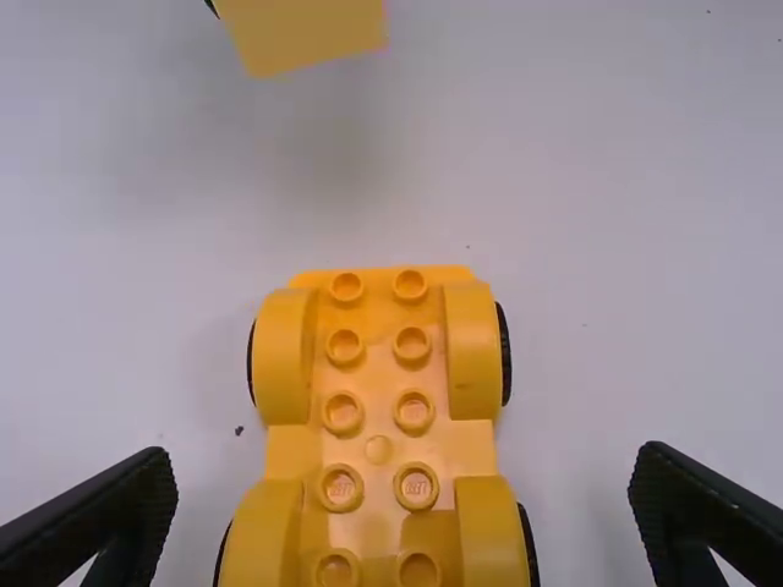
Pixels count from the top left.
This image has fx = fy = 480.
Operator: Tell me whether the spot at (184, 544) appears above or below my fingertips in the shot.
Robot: The spot at (184, 544) appears below the fingertips in the shot.
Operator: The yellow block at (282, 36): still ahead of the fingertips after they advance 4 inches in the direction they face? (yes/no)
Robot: no
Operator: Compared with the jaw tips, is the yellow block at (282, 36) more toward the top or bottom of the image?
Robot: The yellow block at (282, 36) is closer to the top edge than the jaw tips.
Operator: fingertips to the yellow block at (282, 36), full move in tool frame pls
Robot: The hand-frame displacement from the fingertips to the yellow block at (282, 36) is 1.0 inches to the left, 3.1 inches up and 1.8 inches forward.
